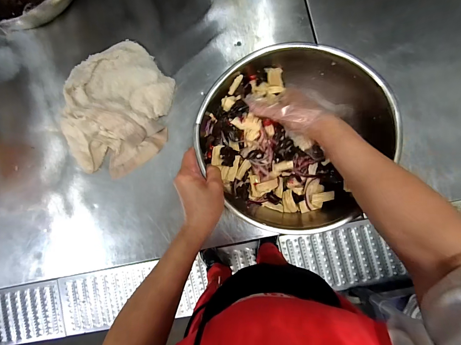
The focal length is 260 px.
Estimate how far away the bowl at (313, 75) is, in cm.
41.8
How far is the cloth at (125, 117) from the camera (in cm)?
48.6
